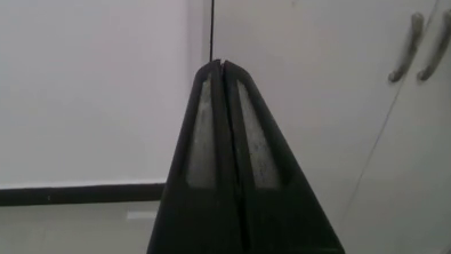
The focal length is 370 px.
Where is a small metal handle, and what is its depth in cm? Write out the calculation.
Pixel: (417, 17)
Edges: (395, 81), (421, 15)
Span in pixels = sqrt((421 - 395)^2 + (81 - 15)^2) = 71 px
Real span ≈ 9.3 cm
Distance from the camera = focal length * real span / span in pixels = 370 * 9.3 / 71 = 48.5 cm
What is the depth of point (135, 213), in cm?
104.4
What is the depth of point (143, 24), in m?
0.753
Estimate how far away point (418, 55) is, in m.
0.481
